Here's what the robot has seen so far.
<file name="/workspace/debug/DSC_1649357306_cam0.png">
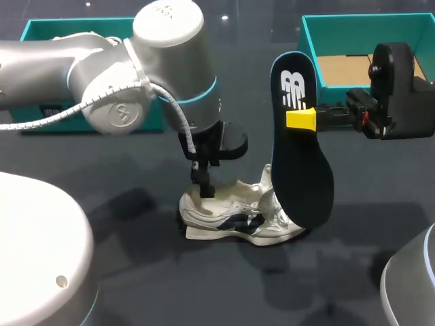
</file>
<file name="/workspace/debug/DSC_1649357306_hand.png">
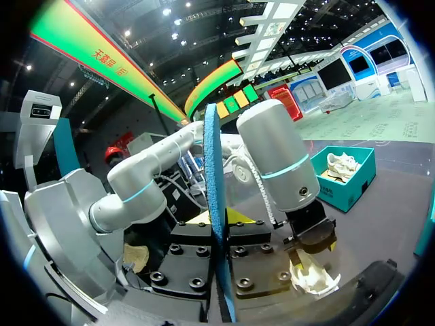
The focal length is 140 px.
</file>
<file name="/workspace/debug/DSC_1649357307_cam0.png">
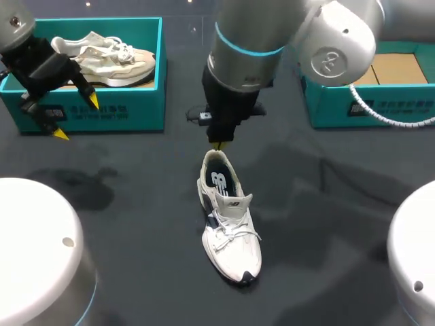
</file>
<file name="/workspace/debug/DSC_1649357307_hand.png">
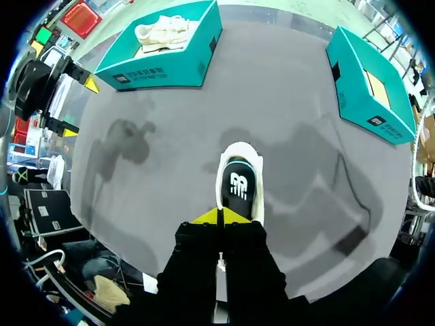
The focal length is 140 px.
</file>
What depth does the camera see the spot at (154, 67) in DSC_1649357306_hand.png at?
The spot at (154, 67) in DSC_1649357306_hand.png lies at roughly 5.09 meters from the camera.
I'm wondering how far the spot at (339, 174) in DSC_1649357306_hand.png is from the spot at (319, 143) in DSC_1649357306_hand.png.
A string stretched from the spot at (319, 143) in DSC_1649357306_hand.png to the spot at (339, 174) in DSC_1649357306_hand.png would measure 3.29 meters.
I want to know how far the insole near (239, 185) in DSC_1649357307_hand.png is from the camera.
In camera coordinates, the insole near (239, 185) in DSC_1649357307_hand.png has a depth of 0.25 meters.
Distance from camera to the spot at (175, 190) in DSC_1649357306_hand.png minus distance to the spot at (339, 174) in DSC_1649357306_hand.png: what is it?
The depth gap between the spot at (339, 174) in DSC_1649357306_hand.png and the farther spot at (175, 190) in DSC_1649357306_hand.png is 1.81 meters.
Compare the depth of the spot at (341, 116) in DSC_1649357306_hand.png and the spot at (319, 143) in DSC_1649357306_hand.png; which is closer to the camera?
Of the spot at (341, 116) in DSC_1649357306_hand.png and the spot at (319, 143) in DSC_1649357306_hand.png, the shallower in depth is the spot at (319, 143) in DSC_1649357306_hand.png.
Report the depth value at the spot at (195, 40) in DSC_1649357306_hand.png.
The distance from the camera to the spot at (195, 40) in DSC_1649357306_hand.png is 4.62 meters.
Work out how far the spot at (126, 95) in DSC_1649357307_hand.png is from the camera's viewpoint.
The depth of the spot at (126, 95) in DSC_1649357307_hand.png is 0.40 meters.
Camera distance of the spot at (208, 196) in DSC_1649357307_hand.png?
The z-distance from the camera to the spot at (208, 196) in DSC_1649357307_hand.png is 0.32 meters.
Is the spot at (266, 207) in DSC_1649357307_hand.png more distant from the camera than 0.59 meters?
no
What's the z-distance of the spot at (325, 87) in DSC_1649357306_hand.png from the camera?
The photo places the spot at (325, 87) in DSC_1649357306_hand.png at a depth of 5.69 meters.
